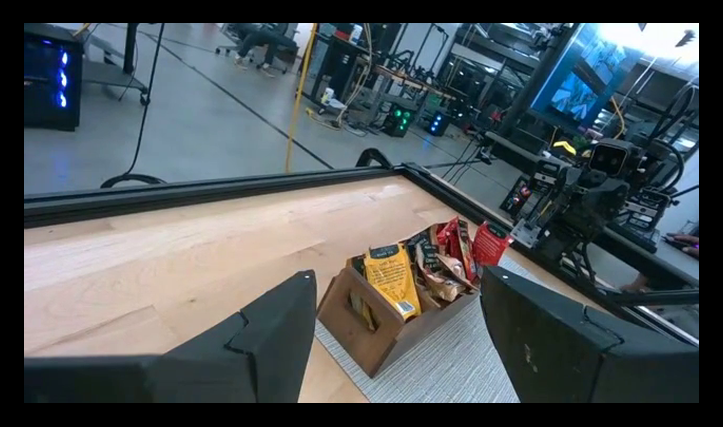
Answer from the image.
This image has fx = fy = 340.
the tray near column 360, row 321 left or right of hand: left
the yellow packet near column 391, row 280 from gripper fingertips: 198 mm
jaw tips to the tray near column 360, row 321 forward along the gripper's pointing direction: 141 mm
